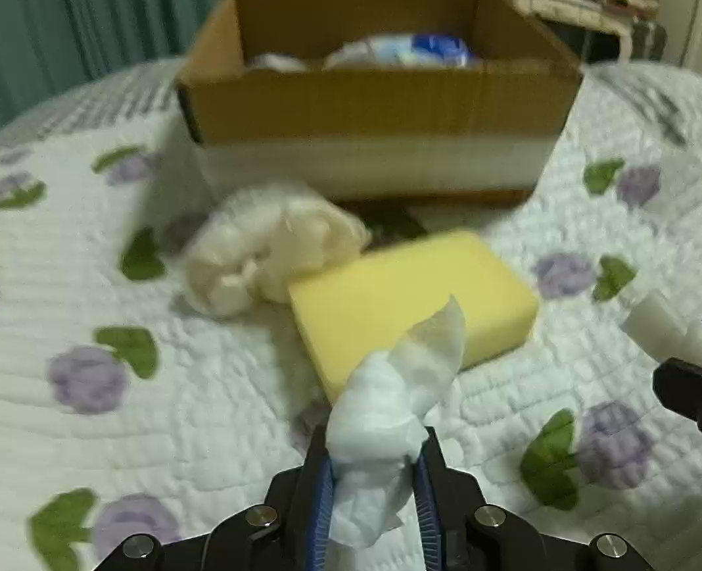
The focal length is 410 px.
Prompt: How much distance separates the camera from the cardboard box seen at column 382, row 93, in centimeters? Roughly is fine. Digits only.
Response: 18

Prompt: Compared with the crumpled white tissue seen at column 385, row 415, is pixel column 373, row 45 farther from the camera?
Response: yes

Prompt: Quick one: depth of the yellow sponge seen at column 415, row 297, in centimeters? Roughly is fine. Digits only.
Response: 19

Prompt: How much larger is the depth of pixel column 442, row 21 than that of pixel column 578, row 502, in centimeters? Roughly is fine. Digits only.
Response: 17

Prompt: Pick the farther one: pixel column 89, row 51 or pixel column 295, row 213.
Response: pixel column 89, row 51

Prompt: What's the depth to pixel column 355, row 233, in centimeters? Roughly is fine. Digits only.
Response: 20

